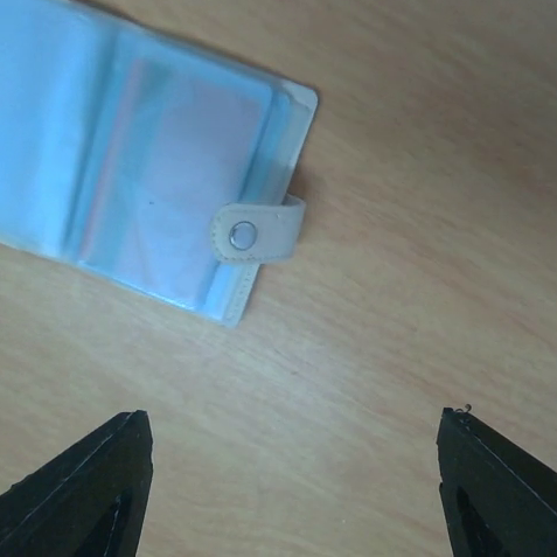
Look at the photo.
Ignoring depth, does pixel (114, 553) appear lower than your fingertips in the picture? yes
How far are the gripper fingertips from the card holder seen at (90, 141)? ~14.9 cm
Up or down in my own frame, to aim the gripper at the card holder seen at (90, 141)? up
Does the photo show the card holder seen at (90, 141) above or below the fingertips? above
